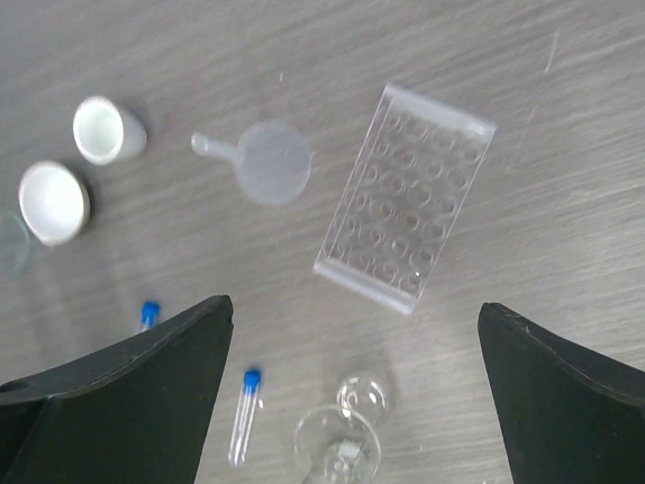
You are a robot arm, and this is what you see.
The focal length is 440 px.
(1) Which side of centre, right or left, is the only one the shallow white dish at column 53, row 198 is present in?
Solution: left
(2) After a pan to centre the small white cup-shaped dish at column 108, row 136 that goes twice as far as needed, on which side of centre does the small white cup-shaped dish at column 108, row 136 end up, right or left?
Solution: right
